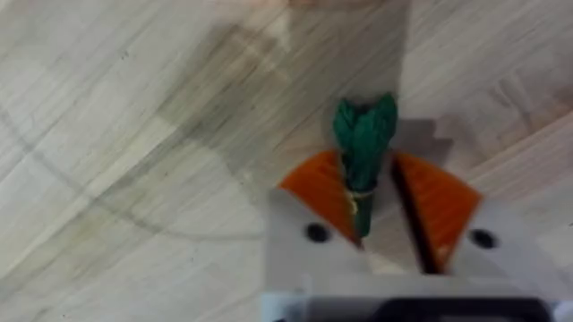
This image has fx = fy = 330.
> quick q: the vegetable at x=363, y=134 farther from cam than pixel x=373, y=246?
No
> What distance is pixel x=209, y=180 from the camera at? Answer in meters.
~0.205 m
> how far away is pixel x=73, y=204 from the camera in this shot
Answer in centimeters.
~21.1 cm
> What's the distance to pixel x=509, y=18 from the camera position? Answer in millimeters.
~161 mm
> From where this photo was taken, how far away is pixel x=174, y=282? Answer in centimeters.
~25.4 cm
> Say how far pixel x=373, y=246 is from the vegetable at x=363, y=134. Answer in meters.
~0.095 m
